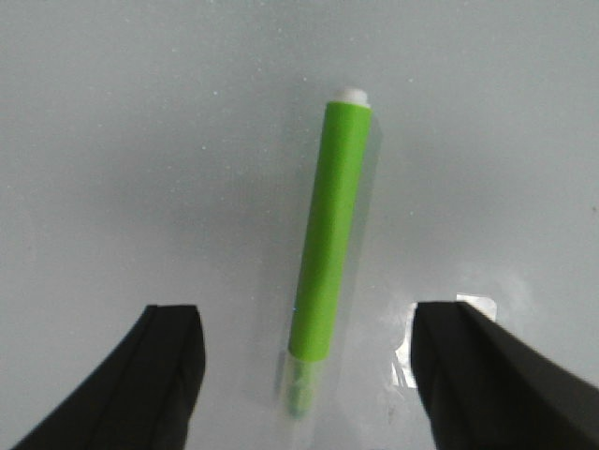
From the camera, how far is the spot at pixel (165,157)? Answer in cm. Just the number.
18
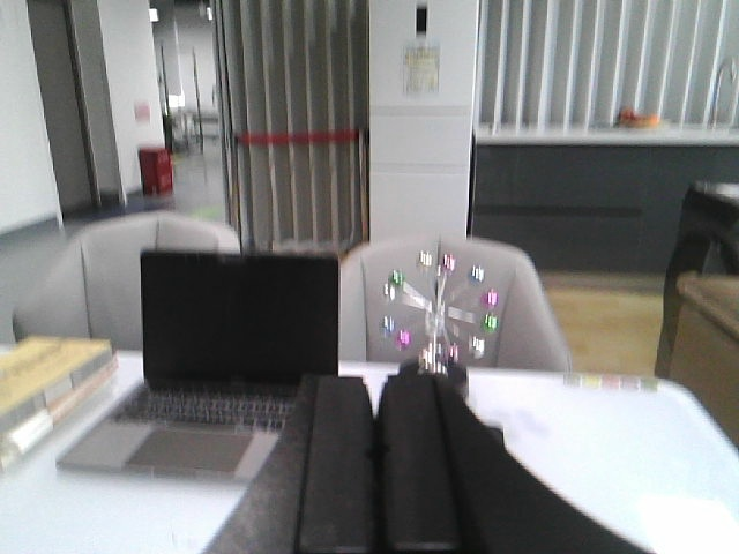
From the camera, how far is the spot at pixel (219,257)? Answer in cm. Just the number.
83
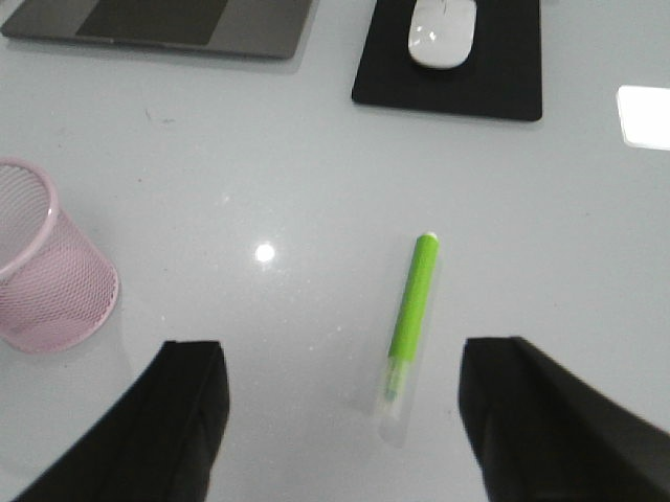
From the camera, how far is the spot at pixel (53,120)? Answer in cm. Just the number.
46
